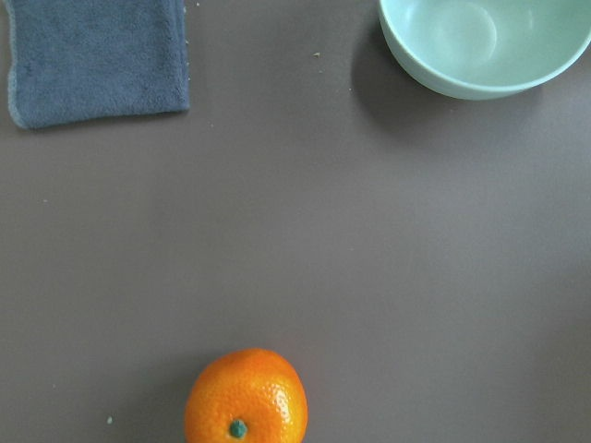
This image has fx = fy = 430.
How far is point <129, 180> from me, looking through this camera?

12 inches.

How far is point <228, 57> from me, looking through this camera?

12 inches.

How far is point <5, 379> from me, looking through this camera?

11 inches.

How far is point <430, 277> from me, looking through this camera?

11 inches.

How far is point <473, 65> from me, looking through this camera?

12 inches.

